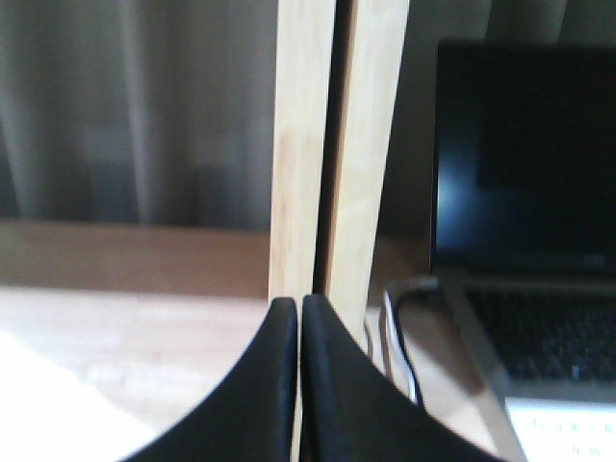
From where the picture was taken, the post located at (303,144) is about 152 millimeters away.
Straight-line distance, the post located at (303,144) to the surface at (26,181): 509 millimeters.
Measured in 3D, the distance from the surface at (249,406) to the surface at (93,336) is 312 millimeters.
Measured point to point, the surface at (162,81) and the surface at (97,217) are 188 millimeters apart.
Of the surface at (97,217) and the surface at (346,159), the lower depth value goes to the surface at (346,159).
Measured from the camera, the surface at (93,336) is 340 millimeters away.
